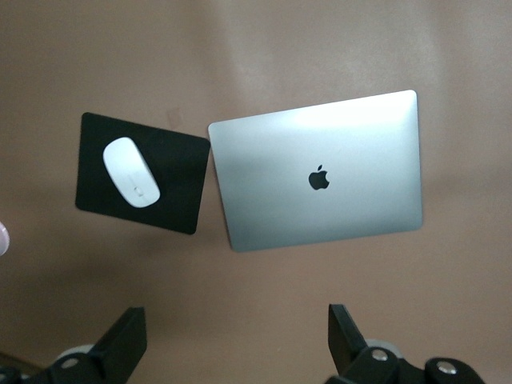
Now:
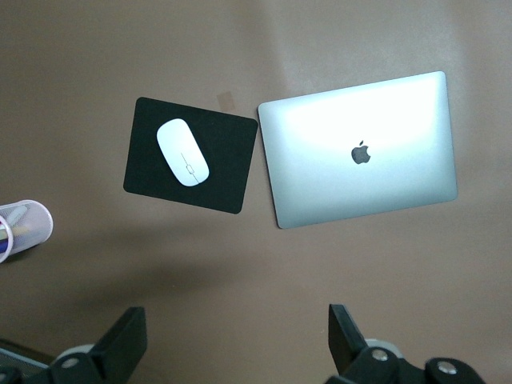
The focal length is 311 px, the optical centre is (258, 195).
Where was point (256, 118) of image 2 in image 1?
[207, 137]
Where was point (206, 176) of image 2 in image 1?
[157, 197]
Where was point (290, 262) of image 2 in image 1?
[245, 284]
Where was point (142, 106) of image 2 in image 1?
[87, 122]
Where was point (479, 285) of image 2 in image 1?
[439, 312]
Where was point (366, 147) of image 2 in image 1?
[324, 172]
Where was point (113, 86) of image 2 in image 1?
[55, 99]
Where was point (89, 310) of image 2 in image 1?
[51, 319]
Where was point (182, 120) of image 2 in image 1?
[130, 139]
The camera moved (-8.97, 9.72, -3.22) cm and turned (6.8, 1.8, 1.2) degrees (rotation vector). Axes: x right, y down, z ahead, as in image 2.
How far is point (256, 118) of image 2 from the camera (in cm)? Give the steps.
In image 1: (207, 137)
Lens distortion: small
With the camera's turn undone = (207, 137) rotated by (-6.8, -1.8, -1.2) degrees = (197, 175)
Disparity in x = 197 - 256 = -59 px
Pixels from centre = 197 - 258 = -61 px
Depth = (focal length * move right - pixels from centre * move ahead) / disparity = (311 * (-8.97) - (-61) * (-3.22)) / (-59) = (-2789.67 - 196.42) / (-59) = -2986.09 / (-59) = 50.6 cm
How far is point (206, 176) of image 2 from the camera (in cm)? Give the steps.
In image 1: (157, 197)
Lens distortion: small
With the camera's turn undone = (157, 197) rotated by (-6.8, -1.8, -1.2) degrees = (146, 237)
Disparity in y = 237 - 176 = 61 px
Pixels from centre = 237 - 195 = 42 px
Depth = (focal length * move down - pixels from centre * move ahead) / disparity = (311 * 9.72 - 42 * (-3.22)) / 61 = (3022.92 - (-135.24)) / 61 = 3158.16 / 61 = 51.8 cm
